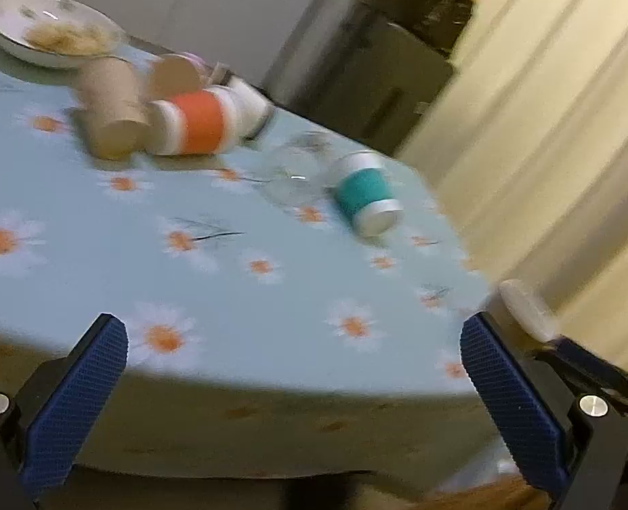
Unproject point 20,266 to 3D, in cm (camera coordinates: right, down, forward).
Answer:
(-19.3, 1.4, 22.8)

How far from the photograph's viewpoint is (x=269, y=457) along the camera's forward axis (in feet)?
1.334

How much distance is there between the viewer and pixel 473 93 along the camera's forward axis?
4.357 feet

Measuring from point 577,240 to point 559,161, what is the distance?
26.3 cm

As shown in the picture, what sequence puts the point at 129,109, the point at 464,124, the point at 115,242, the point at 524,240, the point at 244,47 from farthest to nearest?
the point at 244,47, the point at 464,124, the point at 524,240, the point at 129,109, the point at 115,242

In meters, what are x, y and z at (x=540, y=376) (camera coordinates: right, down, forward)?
(0.050, 0.028, 0.081)

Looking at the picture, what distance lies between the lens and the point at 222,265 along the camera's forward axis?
0.347m

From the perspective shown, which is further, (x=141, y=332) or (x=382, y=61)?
(x=382, y=61)

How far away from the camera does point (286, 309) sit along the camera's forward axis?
357mm

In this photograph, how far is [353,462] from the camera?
49.9 cm

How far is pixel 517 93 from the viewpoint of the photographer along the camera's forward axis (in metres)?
1.180

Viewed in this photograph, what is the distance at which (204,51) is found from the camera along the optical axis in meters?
1.587

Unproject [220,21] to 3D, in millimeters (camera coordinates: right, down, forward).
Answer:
(-385, -958, 1504)

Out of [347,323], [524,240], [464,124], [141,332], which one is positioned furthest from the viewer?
[464,124]

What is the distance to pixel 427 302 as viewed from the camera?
50.5cm

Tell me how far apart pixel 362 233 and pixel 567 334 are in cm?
76.0

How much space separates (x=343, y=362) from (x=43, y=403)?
0.300 m

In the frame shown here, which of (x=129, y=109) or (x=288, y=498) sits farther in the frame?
(x=288, y=498)

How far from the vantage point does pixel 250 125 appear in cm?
49.9

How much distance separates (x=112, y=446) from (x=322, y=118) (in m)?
1.310

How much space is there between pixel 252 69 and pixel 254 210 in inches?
59.21

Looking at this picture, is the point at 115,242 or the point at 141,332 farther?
the point at 115,242

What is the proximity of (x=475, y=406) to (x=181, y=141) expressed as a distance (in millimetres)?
437
